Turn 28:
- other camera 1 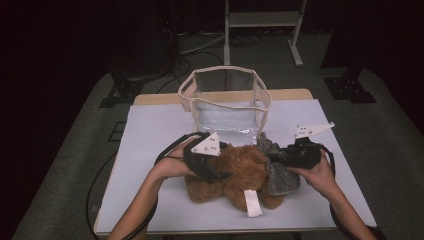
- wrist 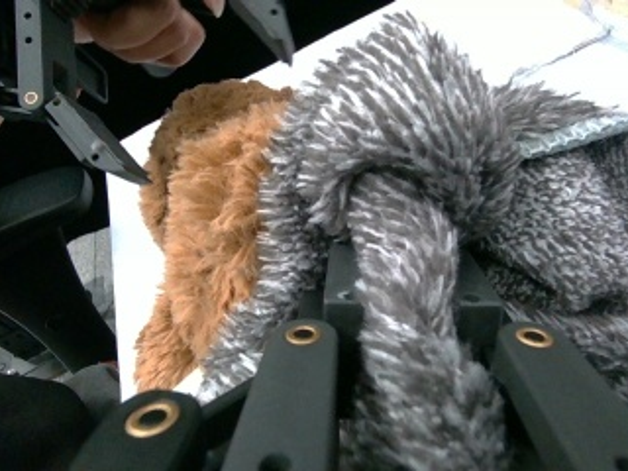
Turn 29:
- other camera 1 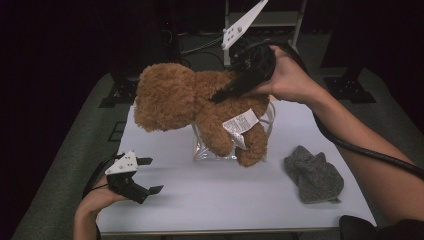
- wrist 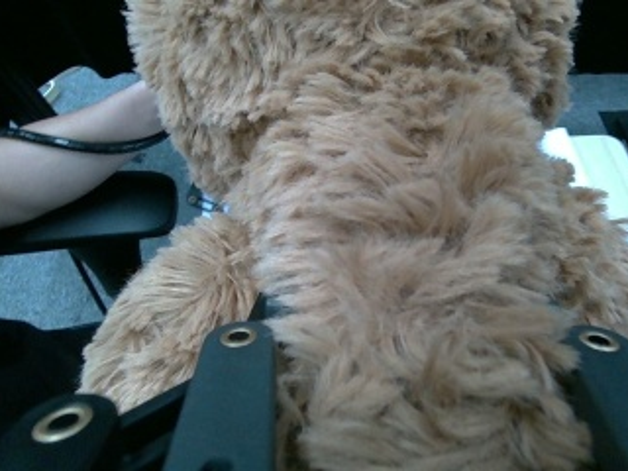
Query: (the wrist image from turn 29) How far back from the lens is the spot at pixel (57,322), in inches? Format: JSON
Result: {"result_in": 46.5}
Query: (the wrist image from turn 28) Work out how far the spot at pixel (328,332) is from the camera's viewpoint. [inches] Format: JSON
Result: {"result_in": 2.8}
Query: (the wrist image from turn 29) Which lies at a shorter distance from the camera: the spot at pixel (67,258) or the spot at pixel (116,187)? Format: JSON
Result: {"result": "spot at pixel (116,187)"}
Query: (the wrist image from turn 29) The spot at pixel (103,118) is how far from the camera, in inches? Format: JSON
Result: {"result_in": 17.8}
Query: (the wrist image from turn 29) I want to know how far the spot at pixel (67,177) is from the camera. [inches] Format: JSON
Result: {"result_in": 18.4}
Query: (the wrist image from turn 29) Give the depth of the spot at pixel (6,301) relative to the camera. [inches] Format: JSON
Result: {"result_in": 48.1}
